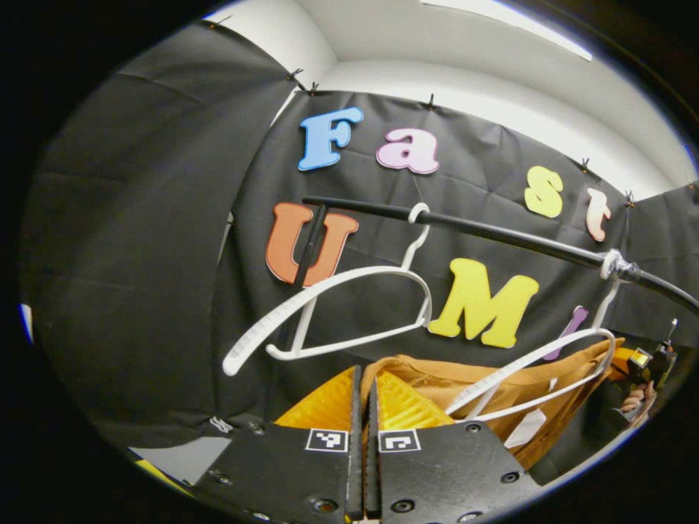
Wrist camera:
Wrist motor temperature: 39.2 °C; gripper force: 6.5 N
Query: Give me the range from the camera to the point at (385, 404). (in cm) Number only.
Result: 9.3
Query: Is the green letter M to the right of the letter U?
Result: The letter M is to the right of the U, but it is yellow, not green.
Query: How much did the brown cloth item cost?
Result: I can't tell from the photo.
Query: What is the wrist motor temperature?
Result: 39.2 °C
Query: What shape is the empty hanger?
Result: It is roughly triangular, with a curved top, a straight bottom bar and a hook.
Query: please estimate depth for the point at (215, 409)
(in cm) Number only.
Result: 74.1
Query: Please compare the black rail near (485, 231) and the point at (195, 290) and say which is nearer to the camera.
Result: black rail near (485, 231)
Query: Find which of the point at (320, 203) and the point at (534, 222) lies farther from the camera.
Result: point at (534, 222)
